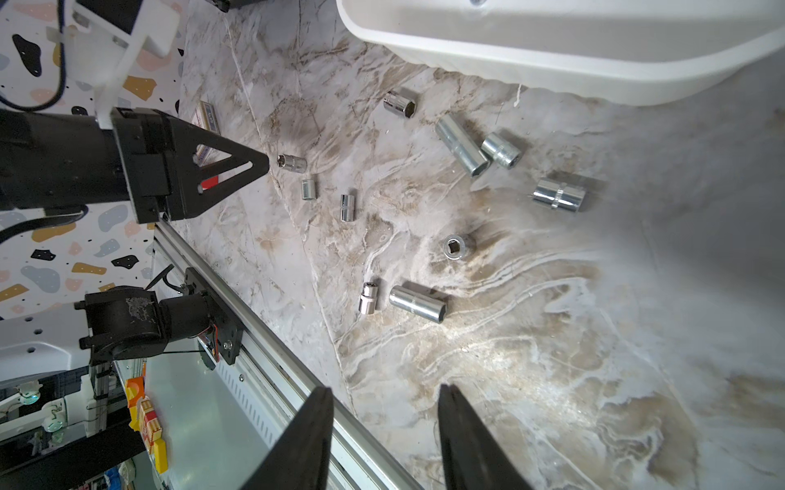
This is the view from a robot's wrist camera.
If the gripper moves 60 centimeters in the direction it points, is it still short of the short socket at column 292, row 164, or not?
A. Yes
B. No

B.

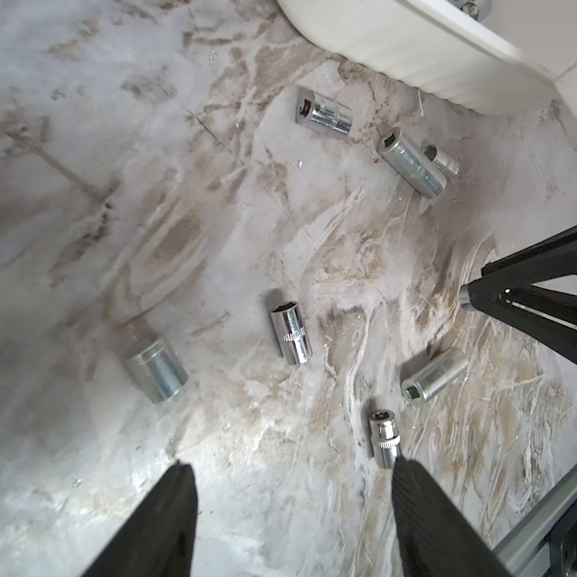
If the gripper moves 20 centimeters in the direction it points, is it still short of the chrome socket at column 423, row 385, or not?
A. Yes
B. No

B.

